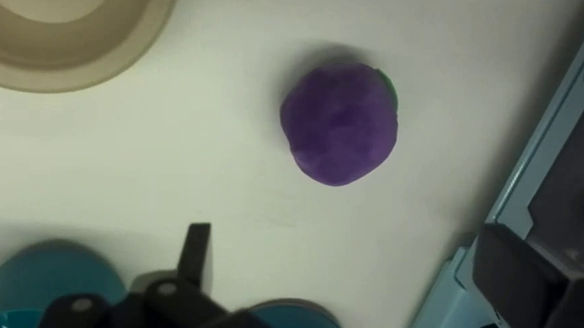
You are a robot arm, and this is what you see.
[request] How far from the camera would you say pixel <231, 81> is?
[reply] 331 millimetres.
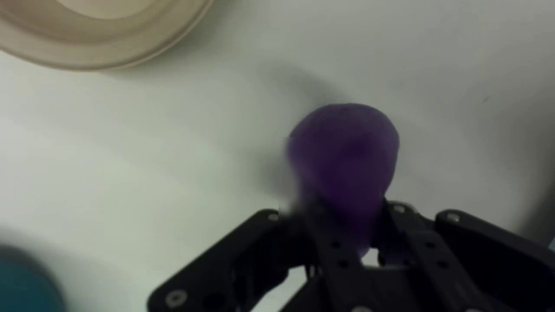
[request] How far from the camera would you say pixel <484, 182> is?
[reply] 235 millimetres.
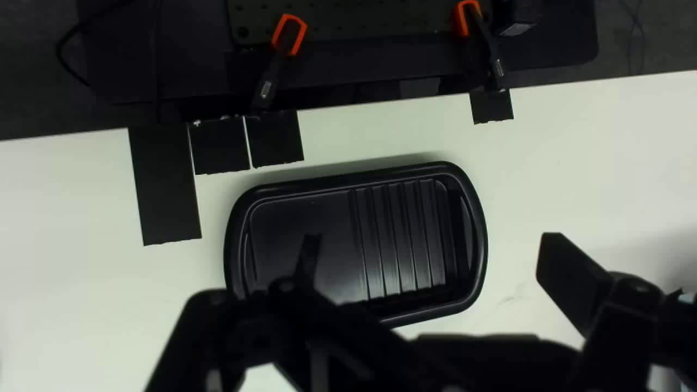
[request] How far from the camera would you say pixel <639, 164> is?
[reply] 499 millimetres.
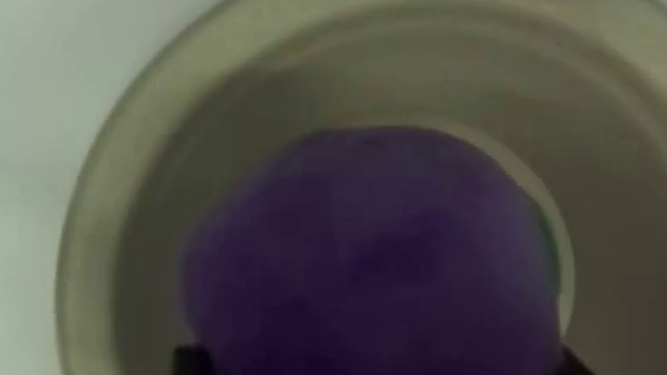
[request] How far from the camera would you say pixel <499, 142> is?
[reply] 226 millimetres.
